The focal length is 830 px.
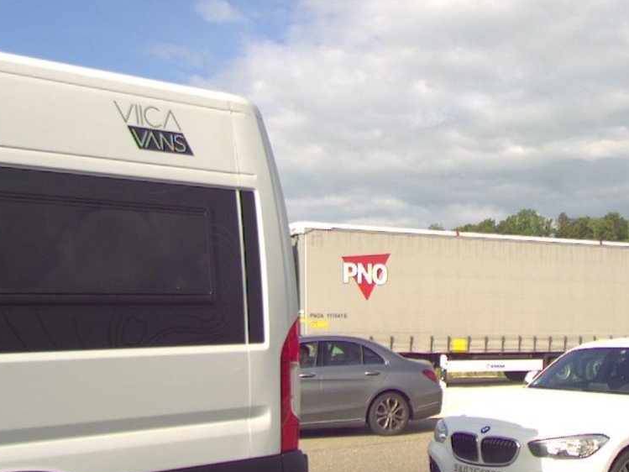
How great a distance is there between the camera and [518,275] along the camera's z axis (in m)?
22.9

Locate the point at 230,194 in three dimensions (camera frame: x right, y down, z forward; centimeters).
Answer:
(-36, -17, 372)

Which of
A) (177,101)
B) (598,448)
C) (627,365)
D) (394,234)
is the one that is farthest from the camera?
(394,234)

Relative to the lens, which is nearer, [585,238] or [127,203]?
[127,203]

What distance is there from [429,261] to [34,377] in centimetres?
1919

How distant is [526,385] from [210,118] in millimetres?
4633

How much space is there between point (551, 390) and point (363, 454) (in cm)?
340

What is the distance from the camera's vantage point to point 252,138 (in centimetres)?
384

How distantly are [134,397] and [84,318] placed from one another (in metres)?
0.36

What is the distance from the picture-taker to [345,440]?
11.0m

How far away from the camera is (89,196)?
3277mm

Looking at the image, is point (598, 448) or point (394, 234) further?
point (394, 234)

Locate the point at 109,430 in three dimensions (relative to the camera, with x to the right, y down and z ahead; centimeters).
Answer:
(-79, 72, 322)

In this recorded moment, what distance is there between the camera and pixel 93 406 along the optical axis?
3196 mm

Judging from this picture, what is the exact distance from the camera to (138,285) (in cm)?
337

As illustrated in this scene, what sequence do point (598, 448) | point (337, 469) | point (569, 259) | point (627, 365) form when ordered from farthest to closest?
point (569, 259) → point (337, 469) → point (627, 365) → point (598, 448)

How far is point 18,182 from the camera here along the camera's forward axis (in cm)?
313

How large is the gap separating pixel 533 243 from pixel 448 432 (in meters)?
17.5

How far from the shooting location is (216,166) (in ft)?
12.1

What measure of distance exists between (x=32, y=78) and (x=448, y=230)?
1939cm

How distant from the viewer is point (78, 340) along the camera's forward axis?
3.19 meters

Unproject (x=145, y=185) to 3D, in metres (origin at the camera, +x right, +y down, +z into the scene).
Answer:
(-0.68, -0.19, 3.49)
